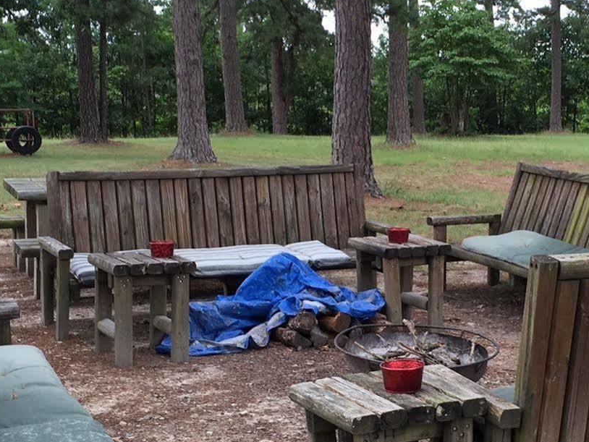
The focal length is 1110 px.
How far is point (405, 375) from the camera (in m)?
3.623
